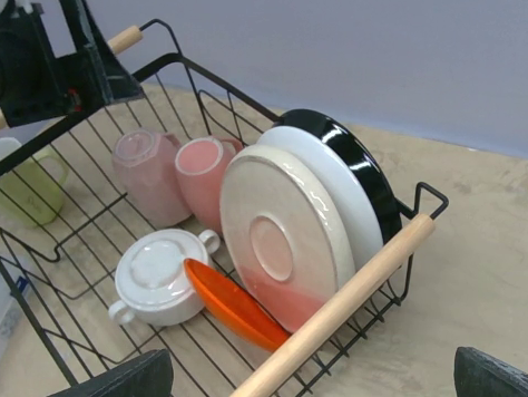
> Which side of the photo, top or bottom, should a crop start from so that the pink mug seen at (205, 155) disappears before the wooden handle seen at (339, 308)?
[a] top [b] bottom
[a]
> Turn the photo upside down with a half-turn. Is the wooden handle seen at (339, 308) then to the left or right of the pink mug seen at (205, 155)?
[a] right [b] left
[b]
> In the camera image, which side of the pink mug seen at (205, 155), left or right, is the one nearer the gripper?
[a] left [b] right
[b]
